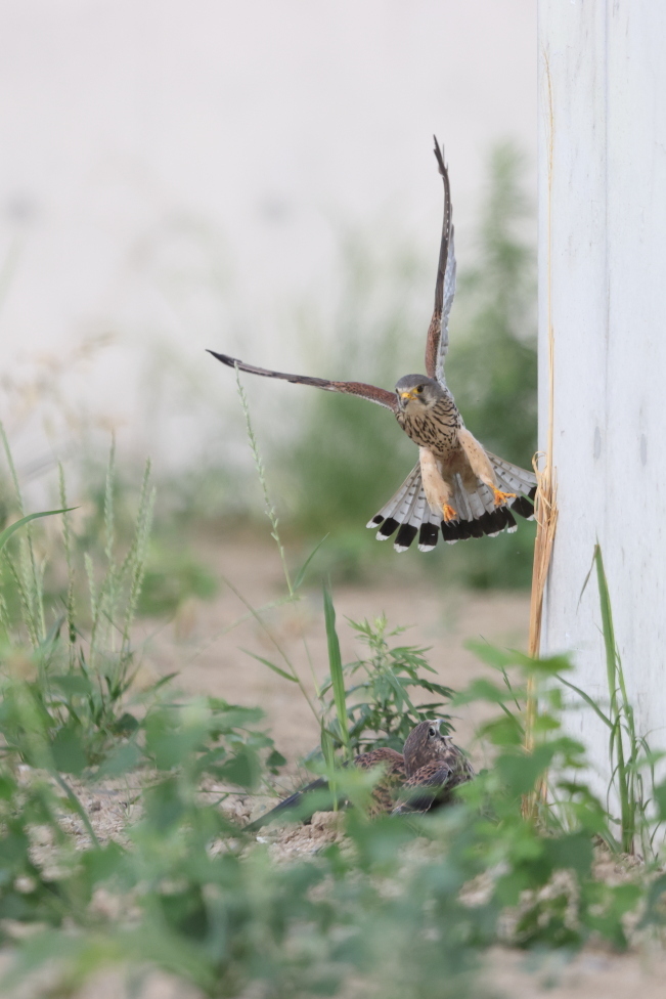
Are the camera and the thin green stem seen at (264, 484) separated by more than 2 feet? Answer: Yes
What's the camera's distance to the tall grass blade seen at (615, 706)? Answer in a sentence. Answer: Measured from the camera, the tall grass blade seen at (615, 706) is 5.6 feet away.
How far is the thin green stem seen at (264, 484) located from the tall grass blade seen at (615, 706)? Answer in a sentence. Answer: The actual distance between the thin green stem seen at (264, 484) and the tall grass blade seen at (615, 706) is close to 1.6 feet.
